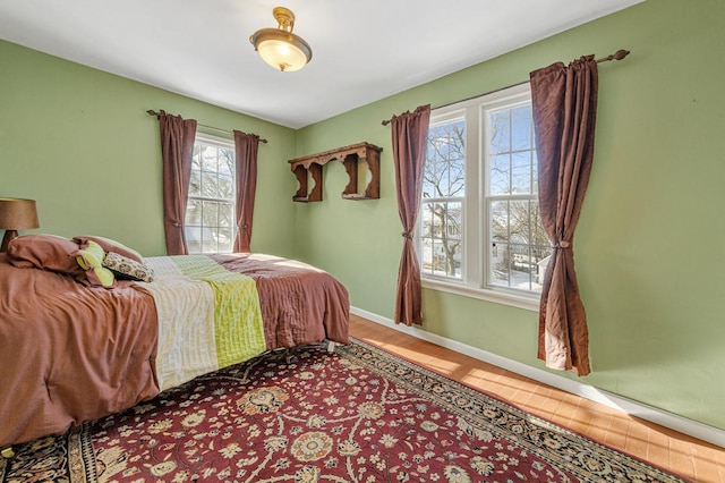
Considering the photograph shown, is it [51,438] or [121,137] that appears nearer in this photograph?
[51,438]

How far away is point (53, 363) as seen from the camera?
4.62ft

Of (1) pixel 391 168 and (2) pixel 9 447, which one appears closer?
(2) pixel 9 447

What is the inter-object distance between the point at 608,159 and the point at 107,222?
14.2ft

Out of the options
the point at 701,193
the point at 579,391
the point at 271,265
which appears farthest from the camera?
the point at 271,265

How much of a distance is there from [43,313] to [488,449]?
2.29 metres

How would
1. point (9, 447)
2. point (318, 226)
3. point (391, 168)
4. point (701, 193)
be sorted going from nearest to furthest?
point (9, 447)
point (701, 193)
point (391, 168)
point (318, 226)

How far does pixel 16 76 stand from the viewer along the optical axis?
253 cm

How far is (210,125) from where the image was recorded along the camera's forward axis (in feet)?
12.1

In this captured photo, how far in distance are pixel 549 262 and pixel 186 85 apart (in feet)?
12.7

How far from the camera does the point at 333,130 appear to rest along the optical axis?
13.3 feet

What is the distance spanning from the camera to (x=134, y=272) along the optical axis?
6.48 feet

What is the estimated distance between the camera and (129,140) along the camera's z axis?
3102mm

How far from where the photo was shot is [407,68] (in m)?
2.84

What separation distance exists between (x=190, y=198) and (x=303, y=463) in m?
3.22

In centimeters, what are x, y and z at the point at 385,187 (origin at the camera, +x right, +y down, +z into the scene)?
(27, -62, 346)

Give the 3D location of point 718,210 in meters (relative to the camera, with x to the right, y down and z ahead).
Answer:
(2.01, -0.18, 1.69)

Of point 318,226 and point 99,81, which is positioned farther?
point 318,226

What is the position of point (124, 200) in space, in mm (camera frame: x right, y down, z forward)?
(-2440, -423, 3074)

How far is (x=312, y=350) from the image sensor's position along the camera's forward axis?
2.67 meters

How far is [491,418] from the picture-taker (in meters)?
1.81

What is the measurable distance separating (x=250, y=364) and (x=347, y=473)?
1.31m

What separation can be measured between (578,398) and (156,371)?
108 inches
